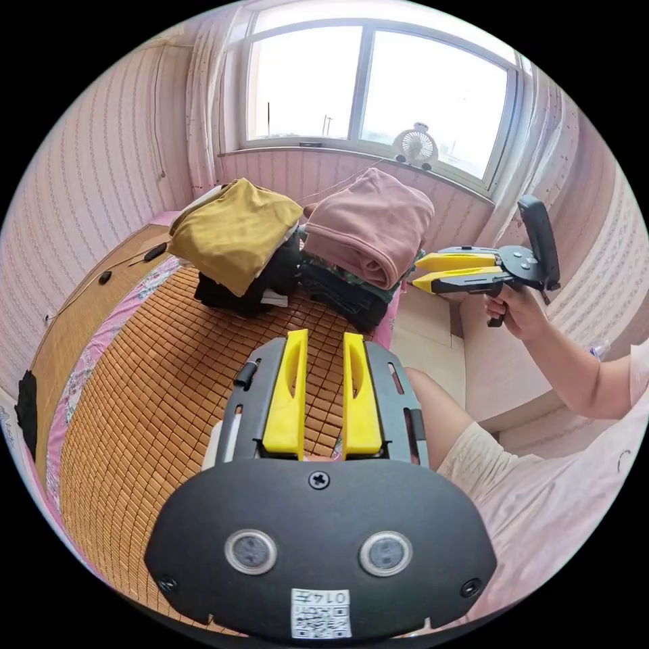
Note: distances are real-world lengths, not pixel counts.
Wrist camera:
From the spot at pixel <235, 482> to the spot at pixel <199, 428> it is 45.4 cm.
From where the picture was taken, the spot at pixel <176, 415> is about 36.3 cm away.
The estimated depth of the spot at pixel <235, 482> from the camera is 4.2 cm.
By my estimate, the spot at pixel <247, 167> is 125.5 cm from the camera.
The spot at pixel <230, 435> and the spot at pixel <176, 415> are 48.9 cm apart.
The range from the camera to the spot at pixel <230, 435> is 6.1 cm.
